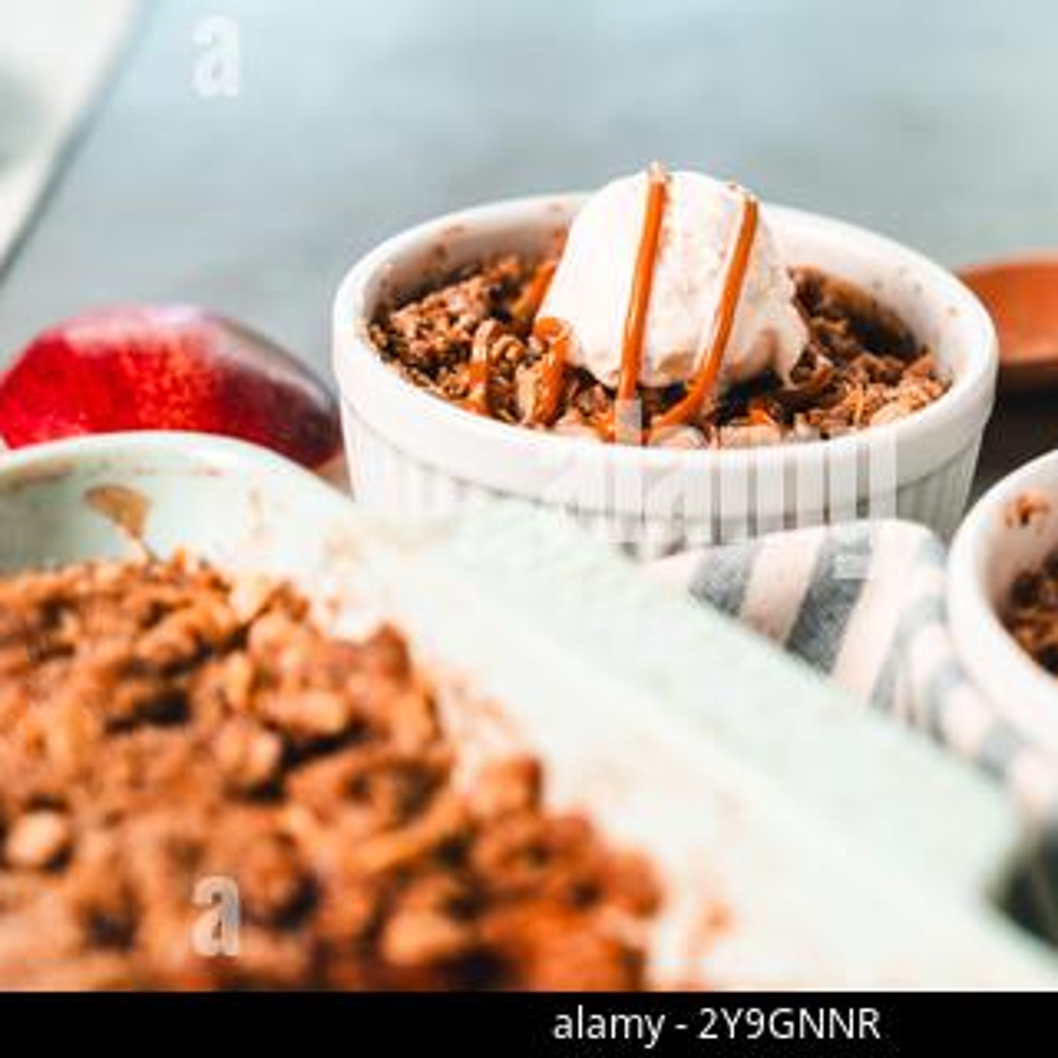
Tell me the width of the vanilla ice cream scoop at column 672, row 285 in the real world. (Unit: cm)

4.1 centimetres

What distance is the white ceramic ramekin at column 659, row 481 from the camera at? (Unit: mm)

423 millimetres

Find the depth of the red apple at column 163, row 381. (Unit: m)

0.525 metres

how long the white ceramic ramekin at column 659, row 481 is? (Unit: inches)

4.0 inches

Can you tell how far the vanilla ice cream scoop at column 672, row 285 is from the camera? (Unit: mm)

444 millimetres

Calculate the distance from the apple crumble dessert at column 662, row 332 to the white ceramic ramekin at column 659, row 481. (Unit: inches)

1.2 inches

